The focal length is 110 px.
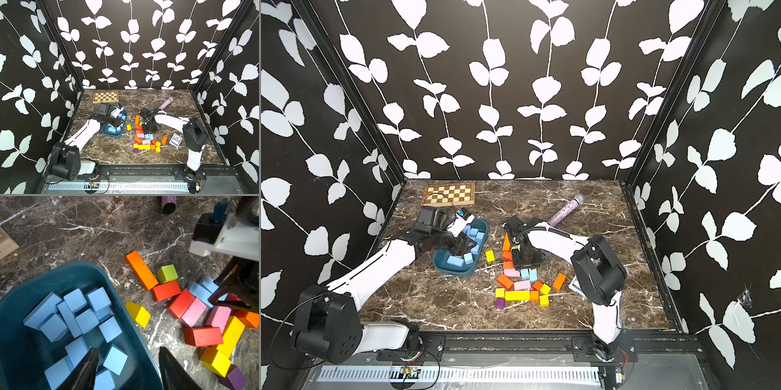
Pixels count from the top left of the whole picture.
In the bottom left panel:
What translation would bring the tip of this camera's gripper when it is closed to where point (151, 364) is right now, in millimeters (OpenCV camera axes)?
(33, 45, 58)

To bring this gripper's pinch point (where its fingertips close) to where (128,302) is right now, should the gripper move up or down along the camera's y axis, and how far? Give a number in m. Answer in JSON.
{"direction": "up", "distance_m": 0.029}

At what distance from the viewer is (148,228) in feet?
0.957

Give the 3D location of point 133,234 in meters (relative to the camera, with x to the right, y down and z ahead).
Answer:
(0.009, -0.141, 0.279)

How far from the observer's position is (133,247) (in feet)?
0.886

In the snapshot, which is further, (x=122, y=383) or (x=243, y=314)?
(x=243, y=314)

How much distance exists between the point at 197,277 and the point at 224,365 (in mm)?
173

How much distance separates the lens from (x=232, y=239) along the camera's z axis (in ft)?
0.449

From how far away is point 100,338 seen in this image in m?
0.207

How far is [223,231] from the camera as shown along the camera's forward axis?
139 mm

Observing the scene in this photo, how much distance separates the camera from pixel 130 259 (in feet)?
0.804

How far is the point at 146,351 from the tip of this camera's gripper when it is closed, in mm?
68

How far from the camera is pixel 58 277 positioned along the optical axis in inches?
6.98

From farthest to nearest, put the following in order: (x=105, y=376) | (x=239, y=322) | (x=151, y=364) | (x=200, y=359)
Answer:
1. (x=239, y=322)
2. (x=200, y=359)
3. (x=105, y=376)
4. (x=151, y=364)

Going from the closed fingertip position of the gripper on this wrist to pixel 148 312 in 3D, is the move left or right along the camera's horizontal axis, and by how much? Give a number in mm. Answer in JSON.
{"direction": "right", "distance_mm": 40}

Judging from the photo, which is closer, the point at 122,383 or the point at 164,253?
the point at 122,383

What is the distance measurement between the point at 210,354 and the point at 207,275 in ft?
0.529

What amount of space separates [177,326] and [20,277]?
1.110ft

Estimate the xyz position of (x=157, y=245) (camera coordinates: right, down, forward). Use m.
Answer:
(0.073, -0.116, 0.282)

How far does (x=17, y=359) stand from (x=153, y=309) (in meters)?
0.229

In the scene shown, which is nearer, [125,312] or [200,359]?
[125,312]

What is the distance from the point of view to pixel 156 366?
0.150 metres

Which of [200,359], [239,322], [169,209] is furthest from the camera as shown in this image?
[169,209]

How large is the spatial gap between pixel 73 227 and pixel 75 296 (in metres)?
0.177

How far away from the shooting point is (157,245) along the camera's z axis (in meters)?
0.282

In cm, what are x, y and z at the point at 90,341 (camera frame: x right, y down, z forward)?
(-7.3, 8.4, 20.3)

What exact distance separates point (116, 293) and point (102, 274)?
0.037 m
